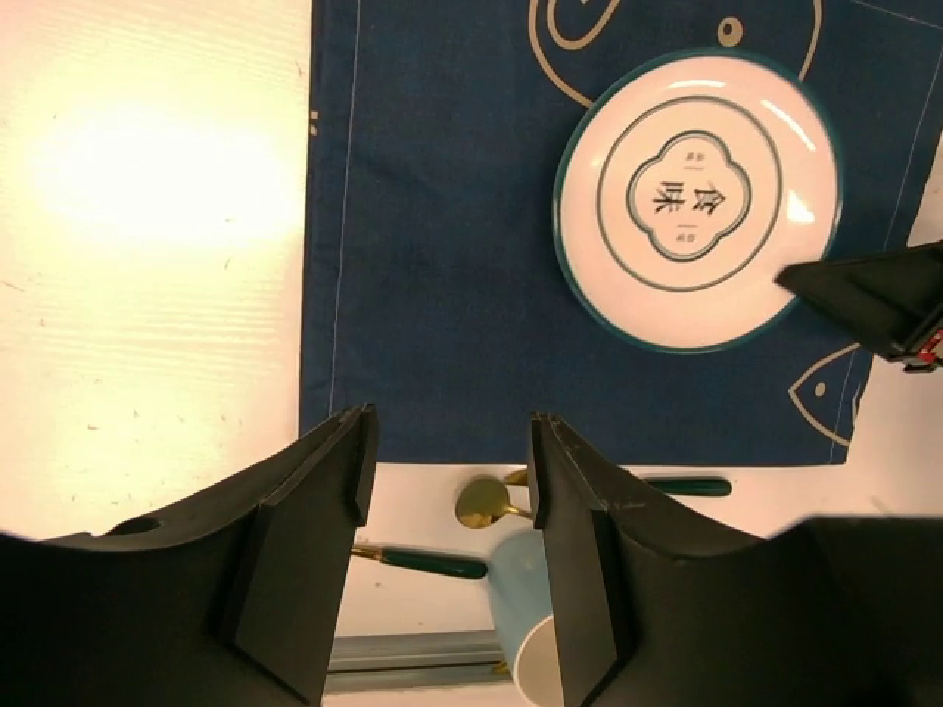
Prompt: is the plate at [699, 176] thinner than 3.6 inches across
(Y/N)
Response: N

